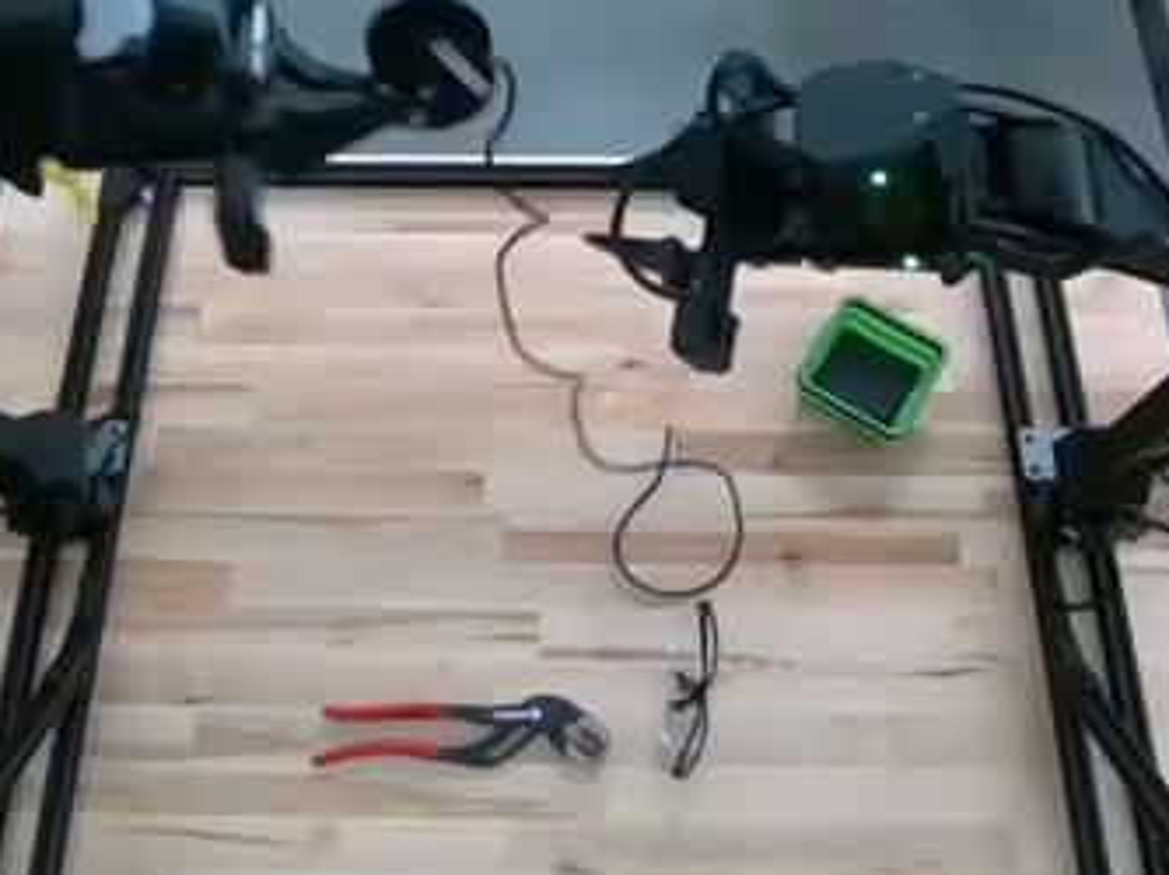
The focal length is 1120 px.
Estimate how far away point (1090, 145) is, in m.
0.559
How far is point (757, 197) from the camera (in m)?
0.576
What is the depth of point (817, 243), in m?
0.595
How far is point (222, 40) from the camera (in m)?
0.515
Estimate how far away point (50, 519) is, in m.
0.943
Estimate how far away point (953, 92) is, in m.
0.502
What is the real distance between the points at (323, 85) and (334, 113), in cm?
2.2
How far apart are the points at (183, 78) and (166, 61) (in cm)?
1.2
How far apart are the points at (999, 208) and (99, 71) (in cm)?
45.1
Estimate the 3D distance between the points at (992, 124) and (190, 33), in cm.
39.7
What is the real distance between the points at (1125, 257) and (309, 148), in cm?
43.1
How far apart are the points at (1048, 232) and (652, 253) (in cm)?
20.9
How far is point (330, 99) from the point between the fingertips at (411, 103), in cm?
4.4
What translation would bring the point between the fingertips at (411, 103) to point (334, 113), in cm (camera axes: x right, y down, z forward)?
-3.7, 1.0, -2.2
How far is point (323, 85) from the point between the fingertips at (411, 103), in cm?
4.6
